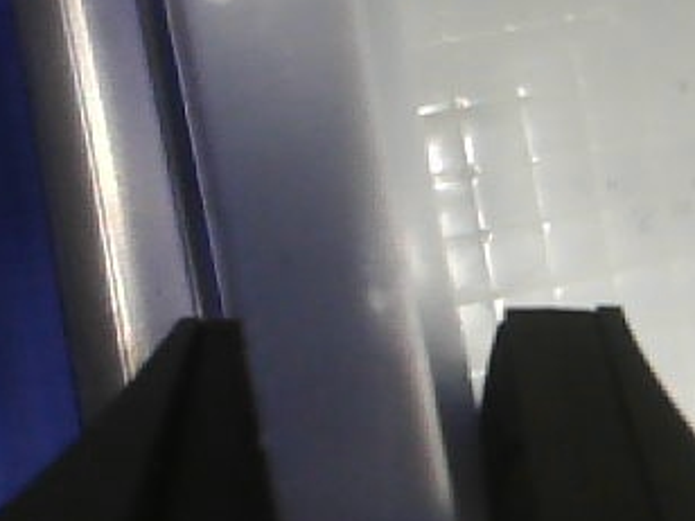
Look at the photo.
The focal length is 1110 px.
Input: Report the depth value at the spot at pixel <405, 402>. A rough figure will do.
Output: The spot at pixel <405, 402> sits about 9 cm away.
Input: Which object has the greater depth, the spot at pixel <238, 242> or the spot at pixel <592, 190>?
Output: The spot at pixel <592, 190>, it's more distant.
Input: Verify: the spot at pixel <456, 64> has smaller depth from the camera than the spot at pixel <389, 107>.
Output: no
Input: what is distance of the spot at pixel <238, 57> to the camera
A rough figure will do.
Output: Around 8 cm.
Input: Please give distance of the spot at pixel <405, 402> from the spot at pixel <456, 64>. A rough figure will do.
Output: Around 23 cm, point to point.
